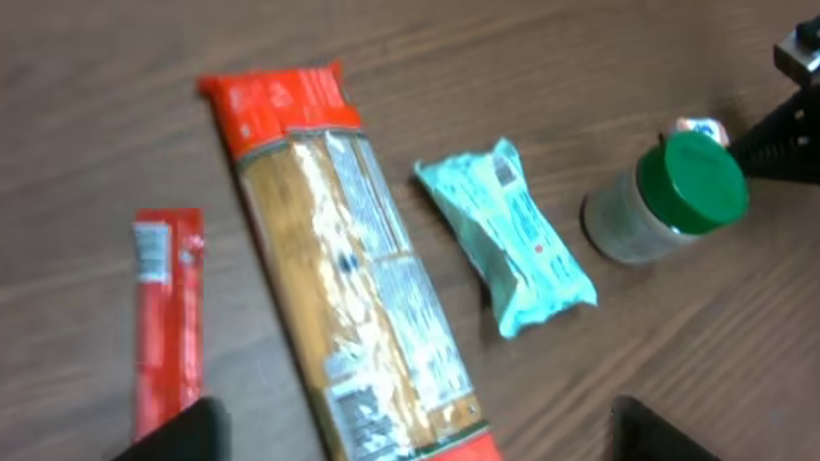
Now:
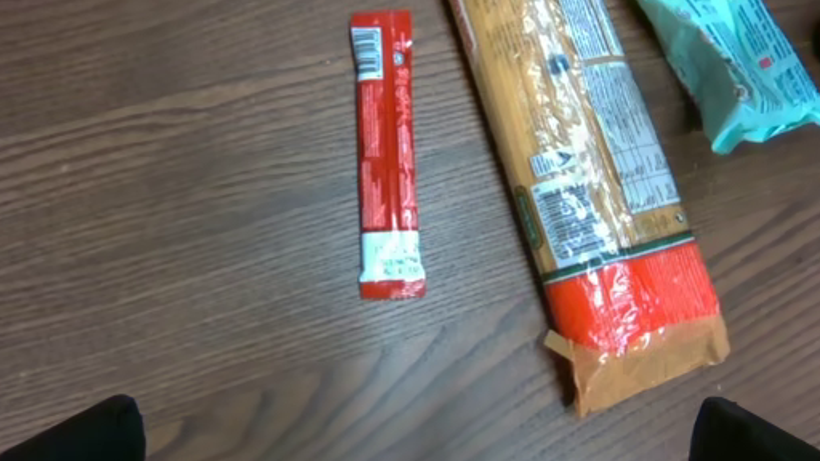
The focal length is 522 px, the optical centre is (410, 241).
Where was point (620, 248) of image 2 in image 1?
[416, 449]
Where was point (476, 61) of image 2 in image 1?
[270, 259]
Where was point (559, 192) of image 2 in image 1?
[353, 394]
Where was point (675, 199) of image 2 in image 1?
[467, 389]
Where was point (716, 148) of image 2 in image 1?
[503, 331]
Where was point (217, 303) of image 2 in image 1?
out of view
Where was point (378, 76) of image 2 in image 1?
[164, 277]
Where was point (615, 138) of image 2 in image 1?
[406, 334]
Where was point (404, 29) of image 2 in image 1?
[195, 227]
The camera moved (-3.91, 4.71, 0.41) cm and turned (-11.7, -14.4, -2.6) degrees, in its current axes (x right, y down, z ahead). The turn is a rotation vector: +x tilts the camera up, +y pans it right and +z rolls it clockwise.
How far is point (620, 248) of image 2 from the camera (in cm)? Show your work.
In image 1: (416, 449)
Lens distortion: small
Corrected for the turn = (416, 449) rotated by (11.7, 14.4, 2.6) degrees = (540, 340)
Parallax in y = 340 - 248 = 92 px
Pixels from centre = 340 - 241 = 99 px
Depth = (focal length × move down - pixels from centre × move ahead) / parallax = (522 × 4.71 - 99 × 0.41) / 92 = (2458.62 - 40.59) / 92 = 2418.03 / 92 = 26.3 cm
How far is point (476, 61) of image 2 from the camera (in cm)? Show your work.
In image 1: (270, 259)
Lens distortion: small
Corrected for the turn = (270, 259) rotated by (11.7, 14.4, 2.6) degrees = (406, 149)
Parallax in y = 149 - 61 = 88 px
Pixels from centre = 149 - 241 = -92 px
Depth = (focal length × move down - pixels from centre × move ahead) / parallax = (522 × 4.71 - (-92) × 0.41) / 88 = (2458.62 - (-37.72)) / 88 = 2496.34 / 88 = 28.4 cm
